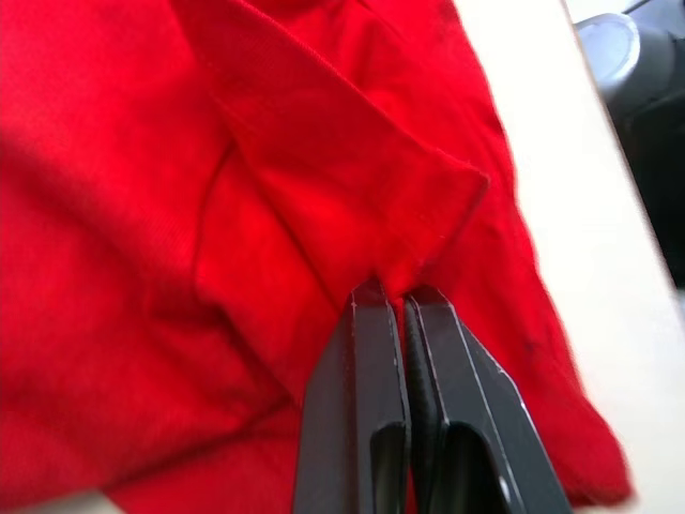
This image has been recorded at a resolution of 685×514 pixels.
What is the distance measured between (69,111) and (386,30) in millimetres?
99

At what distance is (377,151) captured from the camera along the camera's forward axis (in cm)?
9.4

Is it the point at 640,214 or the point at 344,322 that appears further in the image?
the point at 640,214

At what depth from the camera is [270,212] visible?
0.349ft

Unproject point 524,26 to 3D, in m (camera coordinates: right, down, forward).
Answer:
(0.078, -0.098, 0.178)

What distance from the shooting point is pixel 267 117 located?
0.314 ft

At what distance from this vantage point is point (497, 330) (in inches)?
3.89

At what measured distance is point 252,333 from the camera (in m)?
0.090

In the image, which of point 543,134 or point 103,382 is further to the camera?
point 543,134

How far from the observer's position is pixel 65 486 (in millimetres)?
84

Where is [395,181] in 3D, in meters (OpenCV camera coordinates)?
(0.012, -0.016, 0.093)

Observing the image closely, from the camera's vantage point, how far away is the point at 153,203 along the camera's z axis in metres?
0.096

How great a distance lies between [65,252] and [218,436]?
5.4 centimetres

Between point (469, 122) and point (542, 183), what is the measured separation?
0.117 ft

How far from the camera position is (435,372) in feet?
0.210

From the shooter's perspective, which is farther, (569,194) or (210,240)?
(569,194)

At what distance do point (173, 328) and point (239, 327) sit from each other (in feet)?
0.051

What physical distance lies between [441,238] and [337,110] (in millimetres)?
36

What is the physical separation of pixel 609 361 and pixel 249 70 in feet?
0.408

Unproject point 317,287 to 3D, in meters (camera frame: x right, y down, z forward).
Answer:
(-0.006, 0.007, 0.098)

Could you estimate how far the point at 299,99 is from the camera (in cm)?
9.2
